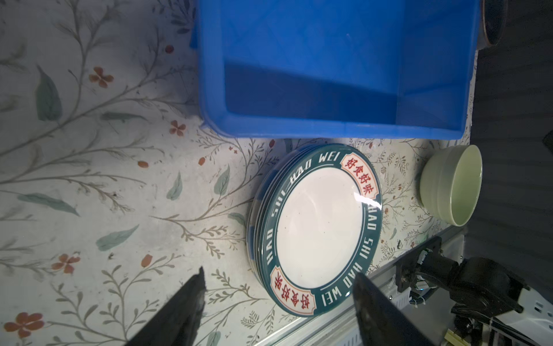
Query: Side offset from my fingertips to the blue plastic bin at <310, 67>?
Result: Right by 45mm.
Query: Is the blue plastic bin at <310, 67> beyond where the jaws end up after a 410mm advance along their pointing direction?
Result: No.
